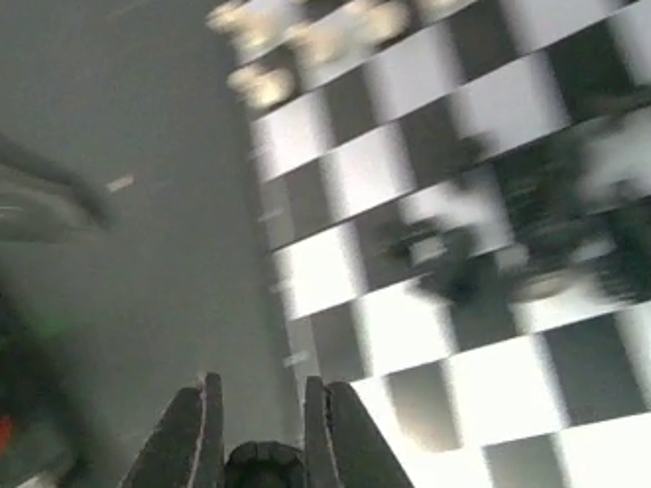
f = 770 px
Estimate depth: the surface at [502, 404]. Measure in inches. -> approximately 10.9 in
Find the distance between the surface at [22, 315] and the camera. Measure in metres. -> approximately 0.476 m
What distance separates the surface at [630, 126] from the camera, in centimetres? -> approximately 26.3 cm
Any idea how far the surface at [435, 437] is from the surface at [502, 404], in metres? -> approximately 0.028 m
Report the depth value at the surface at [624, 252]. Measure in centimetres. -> approximately 25.8 cm
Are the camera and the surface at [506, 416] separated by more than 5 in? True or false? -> true
